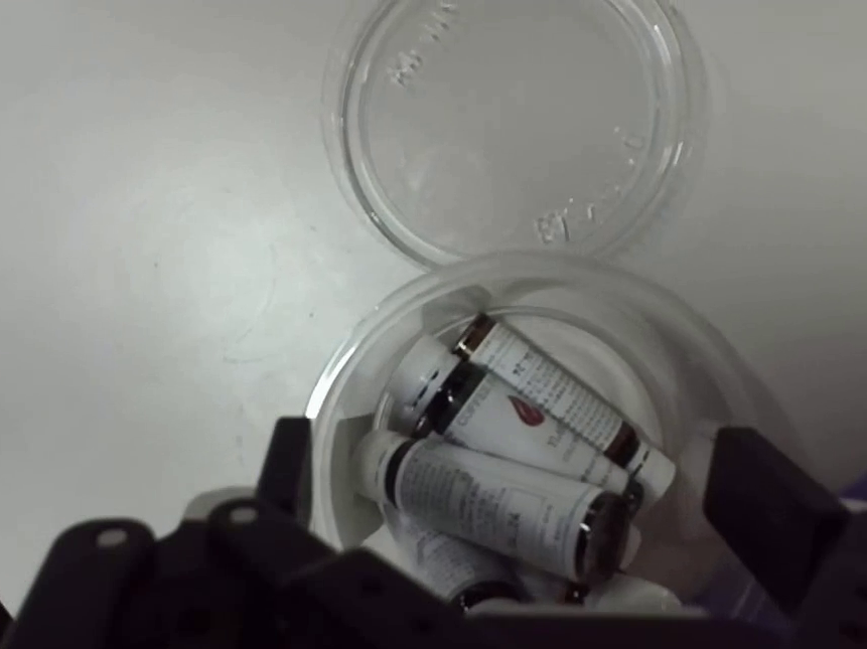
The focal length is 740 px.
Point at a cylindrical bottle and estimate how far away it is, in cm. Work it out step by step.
Location: (553, 521)
Edges: (482, 546), (508, 461)
Span in pixels = √((508 − 482)² + (546 − 461)²) = 89 px
Actual span ≈ 2.4 cm
Distance = focal length × actual span / span in pixels = 740 × 2.4 / 89 = 20.0 cm
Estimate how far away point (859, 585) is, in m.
0.094
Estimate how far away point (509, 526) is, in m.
0.189
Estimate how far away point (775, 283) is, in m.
0.243
